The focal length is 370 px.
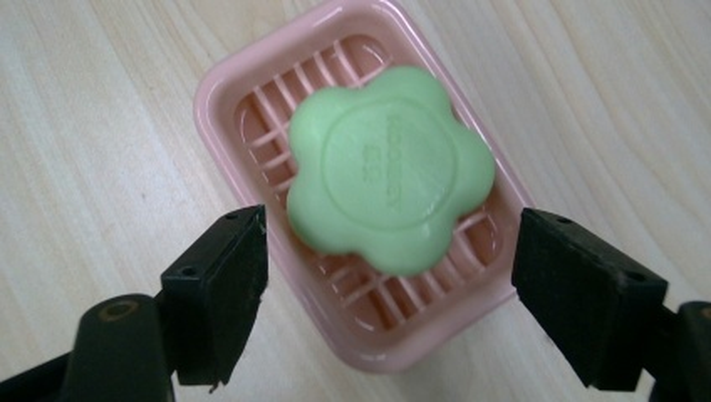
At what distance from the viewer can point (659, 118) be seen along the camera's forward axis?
0.163 meters

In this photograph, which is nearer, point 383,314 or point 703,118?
point 383,314

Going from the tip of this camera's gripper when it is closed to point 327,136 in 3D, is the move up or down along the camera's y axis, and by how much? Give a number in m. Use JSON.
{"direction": "up", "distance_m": 0.025}

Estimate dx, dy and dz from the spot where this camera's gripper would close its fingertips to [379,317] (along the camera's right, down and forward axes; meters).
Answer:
(0.001, 0.038, 0.026)

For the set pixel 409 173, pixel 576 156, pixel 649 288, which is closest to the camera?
pixel 649 288

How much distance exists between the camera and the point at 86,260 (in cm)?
15.1

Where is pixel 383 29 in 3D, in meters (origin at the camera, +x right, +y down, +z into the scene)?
(0.010, -0.062, 0.131)

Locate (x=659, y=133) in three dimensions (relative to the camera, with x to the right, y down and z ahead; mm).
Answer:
(137, -30, 162)

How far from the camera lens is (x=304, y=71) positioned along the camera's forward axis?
0.476ft

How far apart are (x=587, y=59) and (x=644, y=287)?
0.140 metres

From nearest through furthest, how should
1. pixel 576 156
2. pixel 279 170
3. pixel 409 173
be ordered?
pixel 409 173 < pixel 279 170 < pixel 576 156

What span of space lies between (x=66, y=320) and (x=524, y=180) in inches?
7.96

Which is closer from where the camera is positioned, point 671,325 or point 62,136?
point 671,325

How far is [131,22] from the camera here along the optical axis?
0.523ft

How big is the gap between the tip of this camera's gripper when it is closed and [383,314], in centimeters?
4.5

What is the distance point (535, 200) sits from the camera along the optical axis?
15.9cm

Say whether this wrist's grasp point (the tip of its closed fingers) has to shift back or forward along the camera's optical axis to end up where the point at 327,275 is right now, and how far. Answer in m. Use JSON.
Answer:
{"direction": "forward", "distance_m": 0.019}

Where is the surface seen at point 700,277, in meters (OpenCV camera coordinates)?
(0.151, 0.034, 0.159)

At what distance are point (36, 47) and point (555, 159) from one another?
23.3 cm

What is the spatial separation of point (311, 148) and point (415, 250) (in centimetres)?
4.3

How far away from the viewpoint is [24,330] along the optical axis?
0.149 m

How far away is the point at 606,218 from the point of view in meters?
0.159

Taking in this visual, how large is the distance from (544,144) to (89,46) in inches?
8.04

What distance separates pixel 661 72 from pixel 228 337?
20.6 cm

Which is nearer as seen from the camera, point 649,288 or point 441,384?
point 649,288

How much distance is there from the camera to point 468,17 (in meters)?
0.162

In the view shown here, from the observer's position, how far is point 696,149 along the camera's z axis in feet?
0.532
